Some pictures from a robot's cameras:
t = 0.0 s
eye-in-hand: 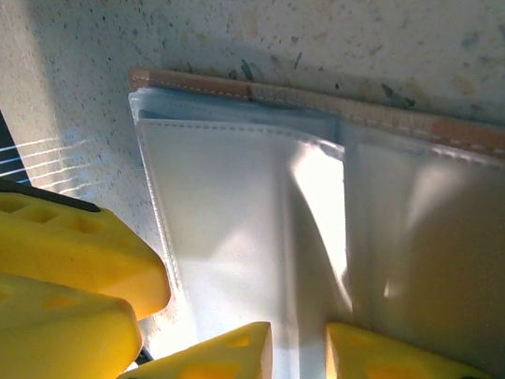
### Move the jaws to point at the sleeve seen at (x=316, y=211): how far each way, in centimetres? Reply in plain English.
Needs 0.3 centimetres to the right and 3.6 centimetres up to point at the sleeve seen at (x=316, y=211).

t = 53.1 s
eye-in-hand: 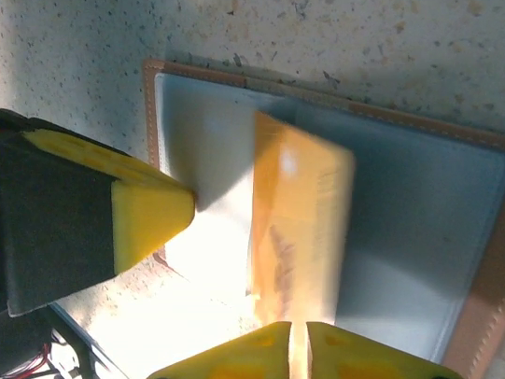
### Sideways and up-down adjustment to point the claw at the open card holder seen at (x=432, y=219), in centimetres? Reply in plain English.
That's 3.7 centimetres to the right and 2.4 centimetres up.

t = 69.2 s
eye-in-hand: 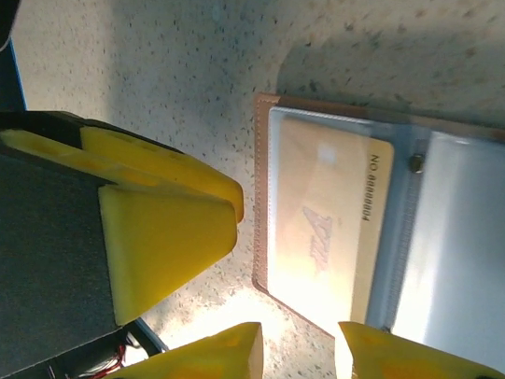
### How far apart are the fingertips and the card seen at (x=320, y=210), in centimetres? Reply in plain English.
6.4 centimetres from the fingertips.

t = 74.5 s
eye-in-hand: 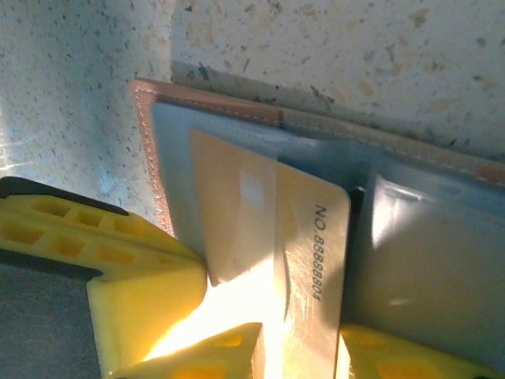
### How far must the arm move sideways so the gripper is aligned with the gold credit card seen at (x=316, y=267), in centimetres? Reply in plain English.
0.4 centimetres to the right.

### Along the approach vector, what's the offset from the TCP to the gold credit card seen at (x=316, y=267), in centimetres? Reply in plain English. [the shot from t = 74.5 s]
Roughly 0.5 centimetres ahead of the tips.

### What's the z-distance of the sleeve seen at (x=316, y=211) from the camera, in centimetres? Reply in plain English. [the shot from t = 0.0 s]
Roughly 7.9 centimetres.

